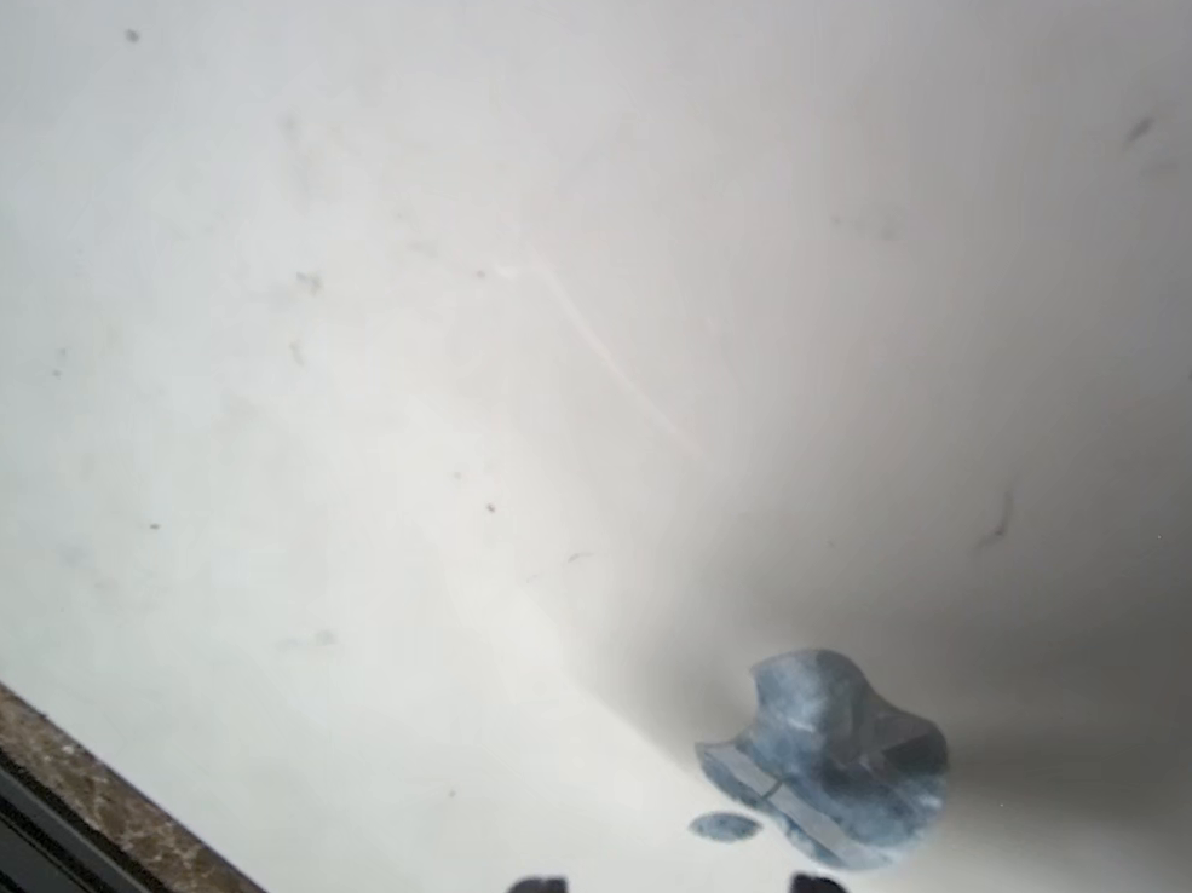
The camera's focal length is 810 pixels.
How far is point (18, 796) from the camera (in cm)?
20.1
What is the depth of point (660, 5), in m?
0.077
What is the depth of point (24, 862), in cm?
21.0
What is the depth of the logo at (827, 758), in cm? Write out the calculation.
Real size: about 2.8 cm
Edges: (735, 735), (945, 788)
Apparent size = sqrt((945 - 735)^2 + (788 - 735)^2) = 217 px
Distance from the camera = focal length * real size / apparent size = 810 * 2.8 / 217 = 10.5 cm
